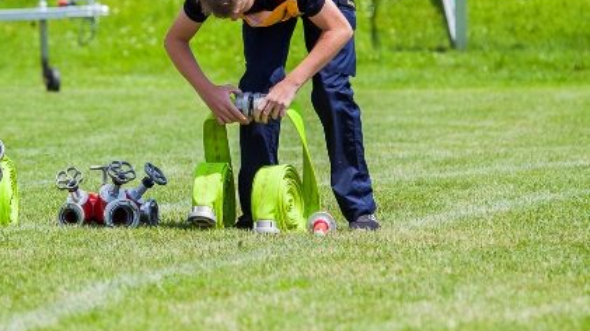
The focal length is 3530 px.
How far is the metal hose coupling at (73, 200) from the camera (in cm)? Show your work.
Endpoints: (70, 166), (72, 227)
True size ≈ 24.9 cm
Size in the image = √((72 - 70)² + (227 - 166)²) = 61 px
Distance from the camera = focal length × true size / size in the image = 3530 × 24.9 / 61 = 1440.9 cm
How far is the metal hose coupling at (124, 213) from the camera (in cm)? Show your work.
Endpoints: (103, 214), (140, 214)
True size ≈ 15.0 cm
Size in the image = 140 - 103 = 37 px
Distance from the camera = focal length × true size / size in the image = 3530 × 15.0 / 37 = 1431.1 cm
